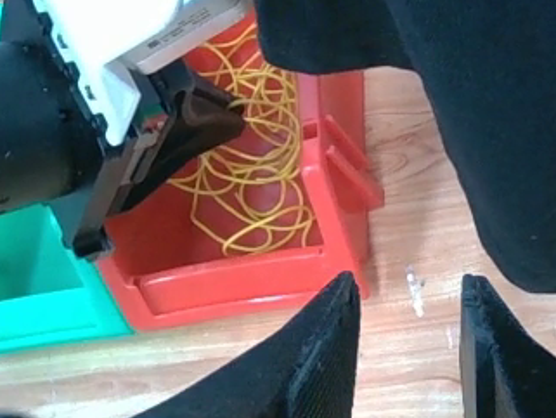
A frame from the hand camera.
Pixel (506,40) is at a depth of 131 mm.
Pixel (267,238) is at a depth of 385 mm.
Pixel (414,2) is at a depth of 126 mm.
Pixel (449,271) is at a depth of 339 mm.
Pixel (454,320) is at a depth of 329 mm.
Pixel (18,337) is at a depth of 403 mm.
